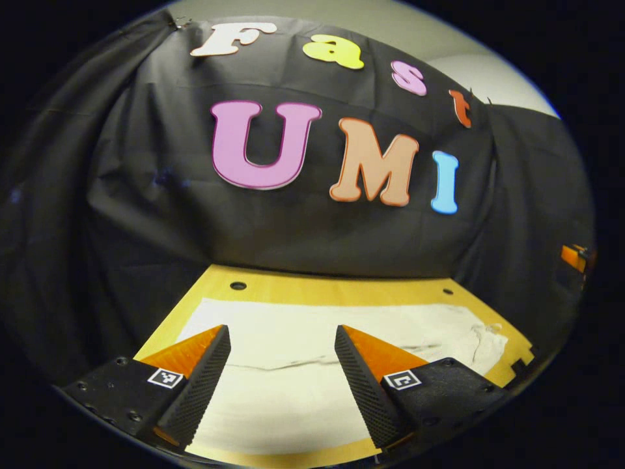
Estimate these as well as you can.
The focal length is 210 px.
the depth at the black cloth wall at column 292, row 241? [inches] Digits only.
Answer:
26.4
In three-dimensional space, how far apart are pixel column 213, row 270 and the wooden table at column 325, row 290? [inches] Digits only.
Answer:
14.3
Give the depth of the wooden table at column 325, row 290 relative to the camera. [inches] Digits only.
Answer:
22.9
How far away does pixel column 433, row 170 sit from the point where this was shot? [inches] Digits only.
Answer:
26.1
Which is at a greater distance from the camera, pixel column 334, row 255 or pixel column 296, row 108?
Answer:
pixel column 334, row 255
Depth estimate for pixel column 213, row 270, please. [inches] Digits only.
Answer:
24.3
Give the depth of pixel column 440, row 165 relative to the camera. [inches] Digits only.
Answer:
26.1
